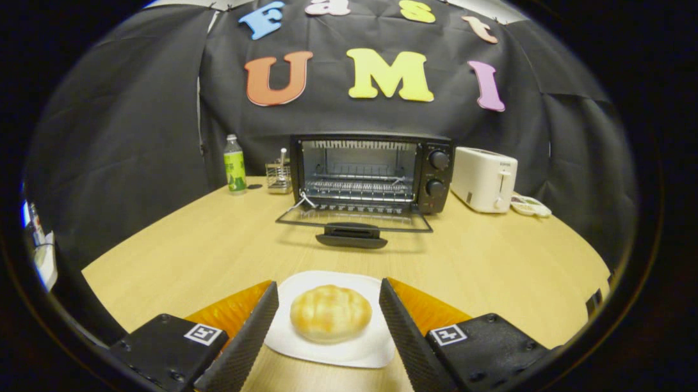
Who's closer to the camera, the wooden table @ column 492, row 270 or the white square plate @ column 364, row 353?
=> the white square plate
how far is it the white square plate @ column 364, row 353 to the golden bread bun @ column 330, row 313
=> 2.3 inches
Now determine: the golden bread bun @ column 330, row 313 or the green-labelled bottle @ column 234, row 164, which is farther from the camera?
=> the green-labelled bottle
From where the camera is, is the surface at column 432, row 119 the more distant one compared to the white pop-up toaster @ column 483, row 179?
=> yes
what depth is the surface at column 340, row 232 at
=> 12.6 inches
